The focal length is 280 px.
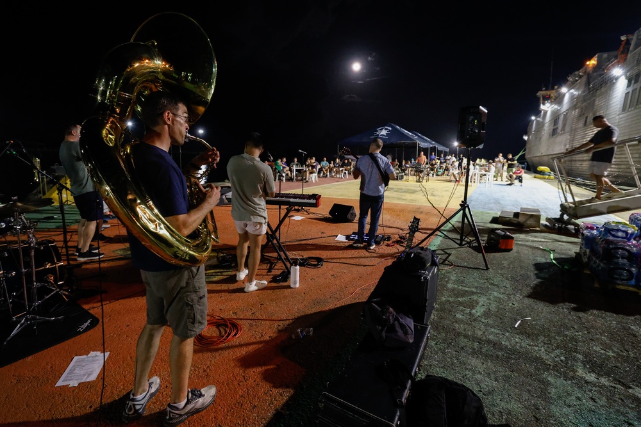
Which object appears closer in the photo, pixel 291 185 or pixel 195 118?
pixel 195 118

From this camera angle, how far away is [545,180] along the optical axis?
22.2m

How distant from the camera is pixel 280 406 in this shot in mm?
2025

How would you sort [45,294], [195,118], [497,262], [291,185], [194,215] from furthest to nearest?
[291,185] → [497,262] → [45,294] → [195,118] → [194,215]

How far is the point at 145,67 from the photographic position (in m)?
1.67

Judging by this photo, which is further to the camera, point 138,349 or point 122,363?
point 122,363

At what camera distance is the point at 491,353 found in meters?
2.59

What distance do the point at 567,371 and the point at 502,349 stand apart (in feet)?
1.53

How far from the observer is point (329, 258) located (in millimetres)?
5133

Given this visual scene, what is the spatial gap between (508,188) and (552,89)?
131 ft

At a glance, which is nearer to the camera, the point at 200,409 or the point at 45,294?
the point at 200,409

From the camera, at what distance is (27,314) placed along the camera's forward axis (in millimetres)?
2910

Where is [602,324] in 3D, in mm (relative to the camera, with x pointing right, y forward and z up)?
(3079, 3031, -1219)

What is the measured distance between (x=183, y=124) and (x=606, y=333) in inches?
173

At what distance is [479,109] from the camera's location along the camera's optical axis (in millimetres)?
4719

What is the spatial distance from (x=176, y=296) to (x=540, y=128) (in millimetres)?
46595

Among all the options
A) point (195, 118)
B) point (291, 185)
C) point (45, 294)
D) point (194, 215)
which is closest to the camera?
point (194, 215)

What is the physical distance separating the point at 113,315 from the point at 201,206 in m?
2.53

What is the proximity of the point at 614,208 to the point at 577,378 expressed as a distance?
243 inches

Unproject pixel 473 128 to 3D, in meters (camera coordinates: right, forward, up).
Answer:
(2.66, 4.83, 1.47)

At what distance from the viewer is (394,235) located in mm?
6508

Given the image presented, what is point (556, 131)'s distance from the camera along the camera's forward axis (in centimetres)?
2830

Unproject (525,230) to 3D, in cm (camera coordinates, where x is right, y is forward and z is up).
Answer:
(514, 696, -42)
